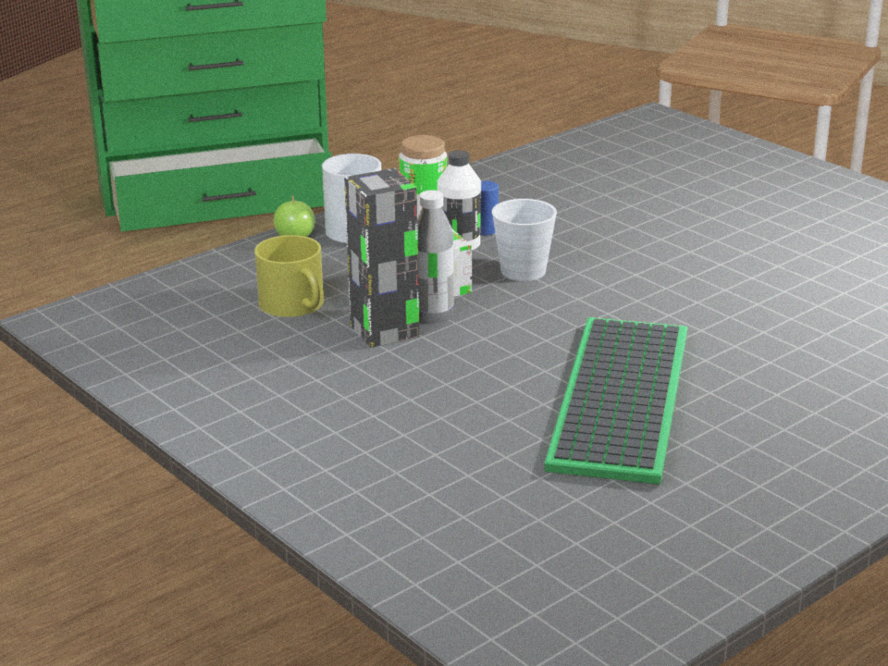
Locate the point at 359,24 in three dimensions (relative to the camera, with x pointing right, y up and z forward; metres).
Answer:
(-0.299, 1.088, 5.519)

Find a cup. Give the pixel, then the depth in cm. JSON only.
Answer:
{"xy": [524, 237], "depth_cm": 213.8}

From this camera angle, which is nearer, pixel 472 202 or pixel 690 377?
pixel 690 377

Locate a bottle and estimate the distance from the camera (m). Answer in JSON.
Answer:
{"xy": [435, 260], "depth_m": 2.030}

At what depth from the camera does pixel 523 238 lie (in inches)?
84.21

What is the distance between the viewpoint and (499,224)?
2.145m

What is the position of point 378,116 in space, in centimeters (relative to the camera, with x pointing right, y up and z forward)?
(-19.6, 65.2, 470.4)

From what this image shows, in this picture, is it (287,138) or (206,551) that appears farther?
(287,138)

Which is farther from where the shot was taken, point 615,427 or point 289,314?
point 289,314

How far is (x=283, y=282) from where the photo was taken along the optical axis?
81.43 inches

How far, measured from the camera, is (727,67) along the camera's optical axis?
3652 millimetres

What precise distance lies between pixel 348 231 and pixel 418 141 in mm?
364

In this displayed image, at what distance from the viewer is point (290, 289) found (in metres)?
2.073

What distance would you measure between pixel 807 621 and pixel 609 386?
0.903m

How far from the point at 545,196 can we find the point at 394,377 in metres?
0.607

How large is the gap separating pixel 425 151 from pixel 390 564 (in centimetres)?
84.8

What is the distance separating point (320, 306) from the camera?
83.35 inches

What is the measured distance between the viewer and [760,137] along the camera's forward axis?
14.835 feet

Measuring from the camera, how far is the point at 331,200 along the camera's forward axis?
7.474ft
